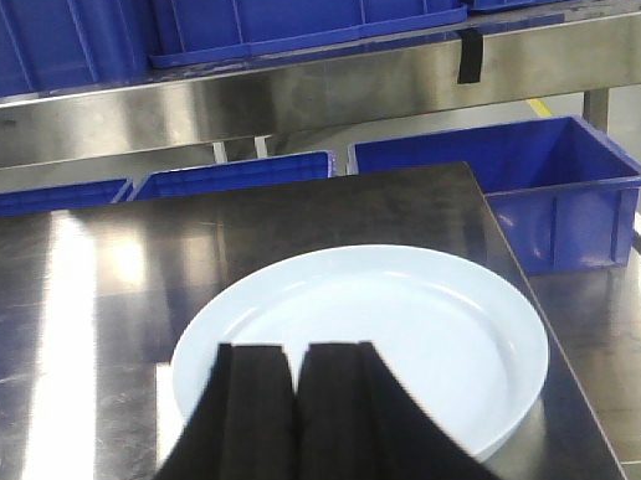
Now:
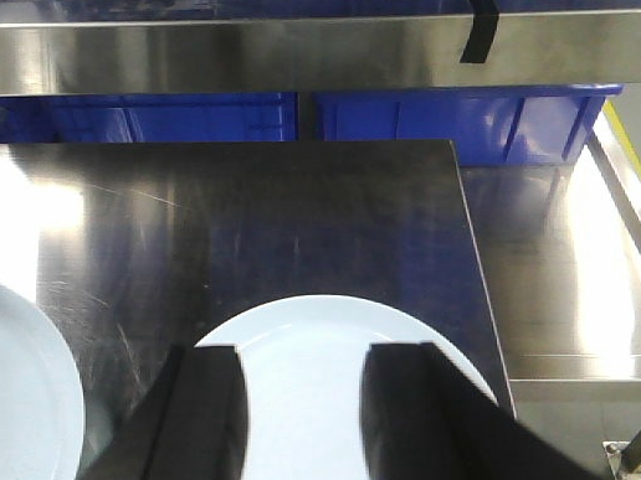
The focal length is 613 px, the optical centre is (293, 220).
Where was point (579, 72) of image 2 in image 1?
[569, 80]
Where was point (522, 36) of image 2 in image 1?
[507, 53]
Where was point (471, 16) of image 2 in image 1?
[459, 41]
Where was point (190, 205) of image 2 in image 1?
[229, 224]
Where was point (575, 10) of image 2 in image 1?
[548, 24]
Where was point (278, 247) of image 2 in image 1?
[309, 240]
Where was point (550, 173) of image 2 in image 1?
[603, 275]
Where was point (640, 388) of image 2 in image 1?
out of view
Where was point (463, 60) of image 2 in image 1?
[460, 81]
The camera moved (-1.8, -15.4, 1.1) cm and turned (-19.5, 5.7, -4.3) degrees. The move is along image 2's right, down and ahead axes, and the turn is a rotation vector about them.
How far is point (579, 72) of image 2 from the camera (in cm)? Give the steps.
Match in image 1: (569, 80)
Lens distortion: small
With the camera's turn undone = (569, 80) rotated by (19.5, -5.7, 4.3) degrees = (550, -133)
Disparity in y = -133 - 72 = -205 px
Pixels from centre = -133 - 220 = -353 px
Depth = (focal length × move down - pixels from centre × move ahead) / disparity = (613 × (-15.4) - (-353) × 1.1) / (-205) = (-9440.2 - (-388.3)) / (-205) = -9051.9 / (-205) = 44.2 cm
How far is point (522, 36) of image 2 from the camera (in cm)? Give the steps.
Match in image 1: (507, 53)
Lens distortion: small
With the camera's turn undone = (507, 53) rotated by (19.5, -5.7, 4.3) degrees = (491, -176)
Disparity in y = -176 - 36 = -212 px
Pixels from centre = -176 - 220 = -396 px
Depth = (focal length × move down - pixels from centre × move ahead) / disparity = (613 × (-15.4) - (-396) × 1.1) / (-212) = (-9440.2 - (-435.6)) / (-212) = -9004.6 / (-212) = 42.5 cm
